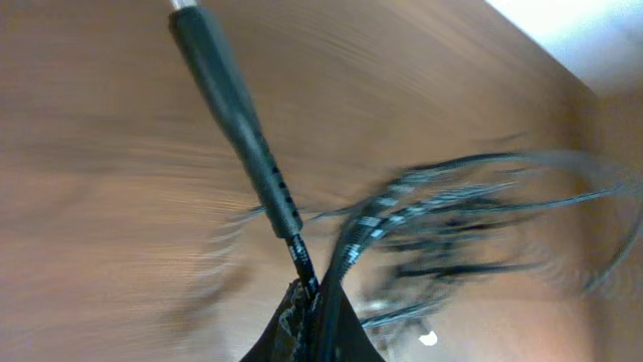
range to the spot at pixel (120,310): 0.231 m.
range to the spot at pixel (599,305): 0.717 m.
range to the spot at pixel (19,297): 0.202 m.
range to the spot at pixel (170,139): 0.259 m.
